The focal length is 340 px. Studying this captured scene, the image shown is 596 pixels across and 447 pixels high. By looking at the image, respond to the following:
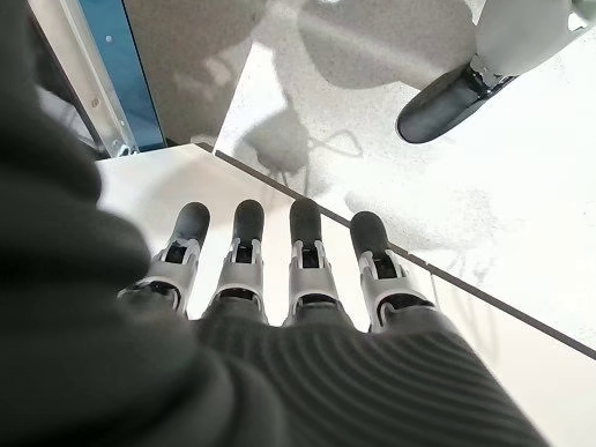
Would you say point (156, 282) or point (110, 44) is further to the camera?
point (110, 44)

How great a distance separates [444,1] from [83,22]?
41.0 cm

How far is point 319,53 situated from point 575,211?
0.403m

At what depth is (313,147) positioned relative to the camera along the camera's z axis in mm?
553

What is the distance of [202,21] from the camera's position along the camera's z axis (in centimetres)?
53.0

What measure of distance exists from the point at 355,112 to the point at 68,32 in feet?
1.238

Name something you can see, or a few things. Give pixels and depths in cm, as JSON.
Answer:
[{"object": "speckled floor", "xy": [558, 196], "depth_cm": 49.5}]

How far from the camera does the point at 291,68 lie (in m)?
0.521

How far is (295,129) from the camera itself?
0.552m

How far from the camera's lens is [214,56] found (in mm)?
545

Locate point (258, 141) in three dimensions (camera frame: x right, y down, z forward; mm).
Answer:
(-68, -140, 576)

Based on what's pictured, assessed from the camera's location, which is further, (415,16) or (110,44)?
(415,16)

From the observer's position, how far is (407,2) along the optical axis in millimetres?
452

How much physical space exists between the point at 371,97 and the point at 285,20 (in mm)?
168

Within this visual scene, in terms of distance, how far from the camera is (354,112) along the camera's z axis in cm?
52.1

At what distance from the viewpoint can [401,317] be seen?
0.091m

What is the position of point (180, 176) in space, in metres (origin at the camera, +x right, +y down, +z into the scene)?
(-0.145, -0.059, 0.408)

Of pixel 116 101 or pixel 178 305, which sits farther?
pixel 116 101
